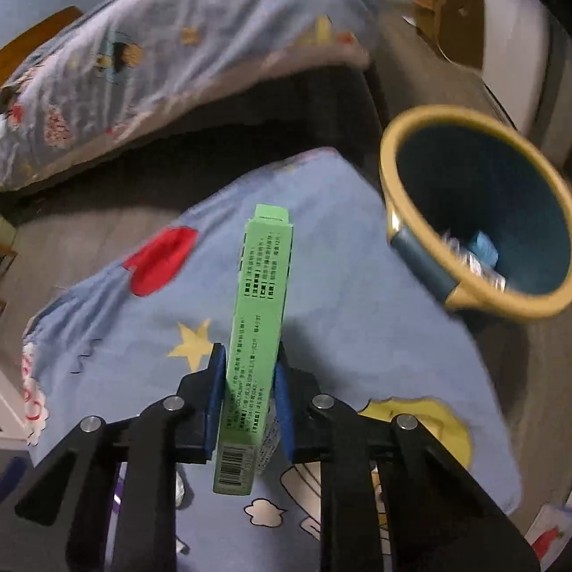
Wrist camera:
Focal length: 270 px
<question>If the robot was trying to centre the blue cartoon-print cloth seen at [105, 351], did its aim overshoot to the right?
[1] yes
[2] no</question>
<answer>1</answer>
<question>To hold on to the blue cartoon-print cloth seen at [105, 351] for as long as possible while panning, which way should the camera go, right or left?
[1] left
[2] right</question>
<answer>1</answer>
